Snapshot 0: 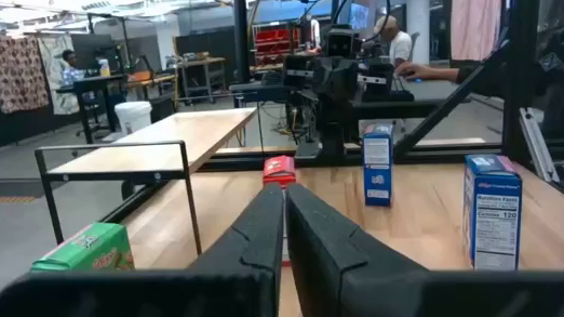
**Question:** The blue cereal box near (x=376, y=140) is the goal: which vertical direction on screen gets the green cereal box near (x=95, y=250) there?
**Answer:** up

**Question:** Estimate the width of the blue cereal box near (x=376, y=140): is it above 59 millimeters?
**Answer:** No

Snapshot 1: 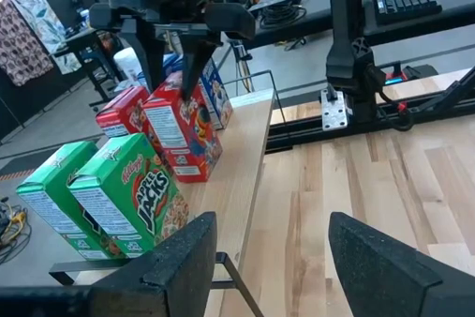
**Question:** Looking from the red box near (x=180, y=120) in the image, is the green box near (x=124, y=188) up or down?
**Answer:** down

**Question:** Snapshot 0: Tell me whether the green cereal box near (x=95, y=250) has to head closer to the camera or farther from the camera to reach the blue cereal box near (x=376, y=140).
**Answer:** farther

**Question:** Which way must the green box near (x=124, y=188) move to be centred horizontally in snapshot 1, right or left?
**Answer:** right

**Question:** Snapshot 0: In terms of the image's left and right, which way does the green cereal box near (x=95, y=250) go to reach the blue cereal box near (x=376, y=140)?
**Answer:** right

